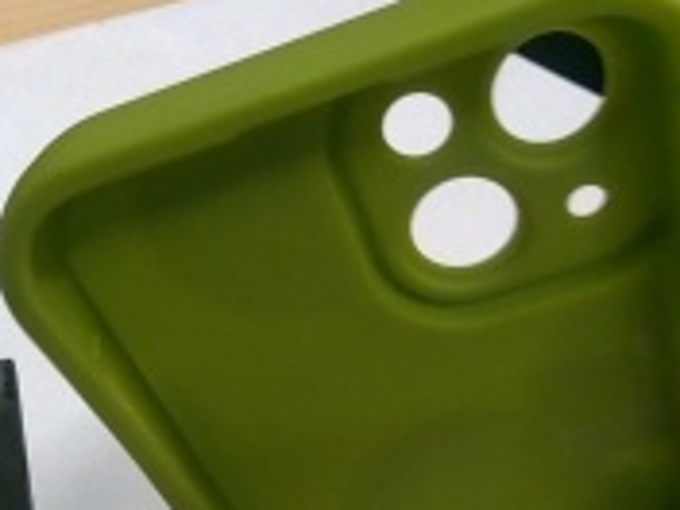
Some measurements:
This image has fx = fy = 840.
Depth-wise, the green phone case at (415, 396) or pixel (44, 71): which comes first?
The green phone case at (415, 396).
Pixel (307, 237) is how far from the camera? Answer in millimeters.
94 mm.
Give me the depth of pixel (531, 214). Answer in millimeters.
100 mm.
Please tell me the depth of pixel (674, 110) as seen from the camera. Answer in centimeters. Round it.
9 cm.
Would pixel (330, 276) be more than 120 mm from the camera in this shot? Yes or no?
No.
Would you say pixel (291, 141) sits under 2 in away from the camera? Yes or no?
No.
